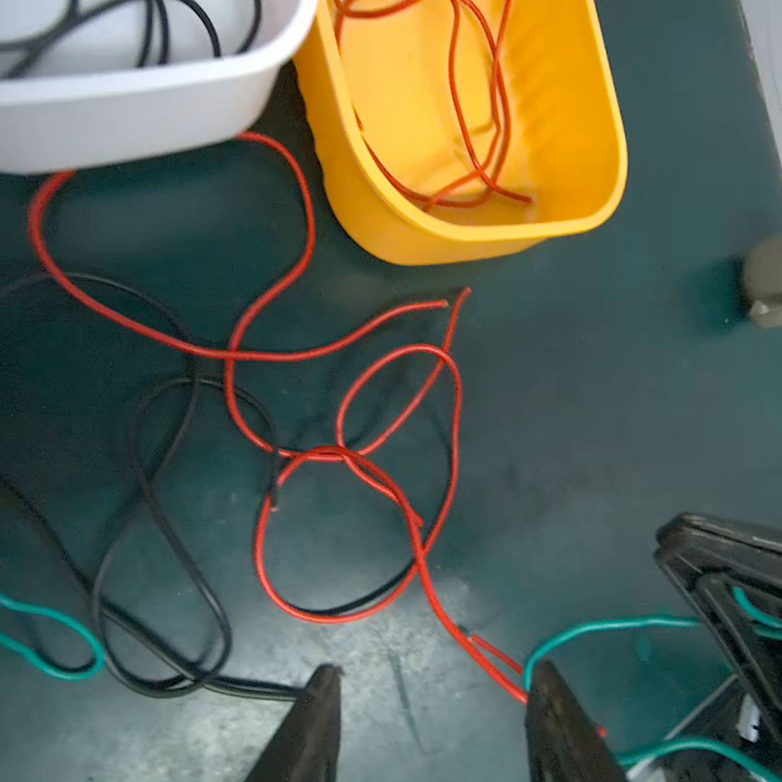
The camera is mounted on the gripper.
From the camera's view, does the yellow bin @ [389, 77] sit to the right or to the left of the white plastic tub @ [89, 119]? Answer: right
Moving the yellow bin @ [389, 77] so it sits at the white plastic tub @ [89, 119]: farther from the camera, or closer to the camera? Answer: closer
